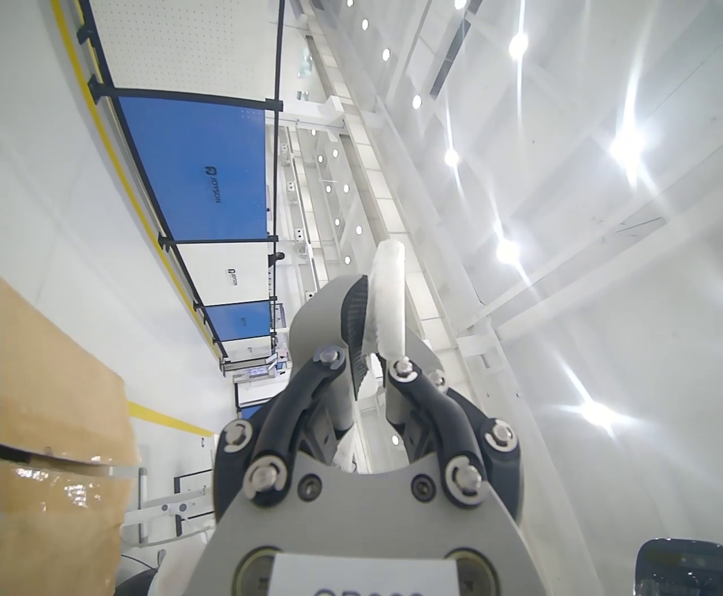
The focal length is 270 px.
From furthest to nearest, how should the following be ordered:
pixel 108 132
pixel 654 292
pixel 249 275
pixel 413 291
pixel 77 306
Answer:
pixel 413 291 > pixel 654 292 > pixel 249 275 > pixel 108 132 > pixel 77 306

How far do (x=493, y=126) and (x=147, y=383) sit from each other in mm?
9060

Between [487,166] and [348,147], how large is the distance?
613.9 centimetres

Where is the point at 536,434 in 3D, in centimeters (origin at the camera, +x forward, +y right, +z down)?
(677.6, 433.5, 352.4)

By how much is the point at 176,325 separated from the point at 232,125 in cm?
223.2

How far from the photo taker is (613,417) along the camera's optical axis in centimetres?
525.2

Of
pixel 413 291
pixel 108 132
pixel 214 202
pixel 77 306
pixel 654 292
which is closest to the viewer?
pixel 77 306

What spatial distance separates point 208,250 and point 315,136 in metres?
11.176

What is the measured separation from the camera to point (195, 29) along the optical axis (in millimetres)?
1413

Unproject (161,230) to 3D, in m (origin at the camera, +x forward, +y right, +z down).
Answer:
(2.611, -2.071, -0.679)

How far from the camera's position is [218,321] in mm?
4372

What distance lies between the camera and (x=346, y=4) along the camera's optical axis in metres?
10.023

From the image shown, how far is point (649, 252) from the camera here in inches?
179.33

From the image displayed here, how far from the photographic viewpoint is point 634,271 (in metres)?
4.822

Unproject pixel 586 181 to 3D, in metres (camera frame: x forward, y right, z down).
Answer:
(5.539, 4.656, -2.514)

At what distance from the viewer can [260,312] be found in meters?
4.495

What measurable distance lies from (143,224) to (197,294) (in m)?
1.530

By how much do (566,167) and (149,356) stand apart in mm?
8063

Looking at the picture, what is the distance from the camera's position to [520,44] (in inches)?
228.71

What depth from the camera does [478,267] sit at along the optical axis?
27.535 ft

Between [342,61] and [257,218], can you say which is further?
[342,61]

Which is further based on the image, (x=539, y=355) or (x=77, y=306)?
(x=539, y=355)

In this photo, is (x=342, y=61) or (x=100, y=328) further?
(x=342, y=61)
